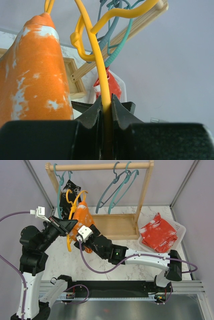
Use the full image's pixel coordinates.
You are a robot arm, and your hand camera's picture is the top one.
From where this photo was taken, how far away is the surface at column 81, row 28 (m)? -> 0.155
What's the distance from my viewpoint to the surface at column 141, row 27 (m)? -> 0.500
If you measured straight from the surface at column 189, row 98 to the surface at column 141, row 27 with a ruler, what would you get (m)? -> 0.545
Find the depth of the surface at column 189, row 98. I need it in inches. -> 30.4
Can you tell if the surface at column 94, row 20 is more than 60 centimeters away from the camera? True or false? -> True.
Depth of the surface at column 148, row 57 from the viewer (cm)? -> 92.1
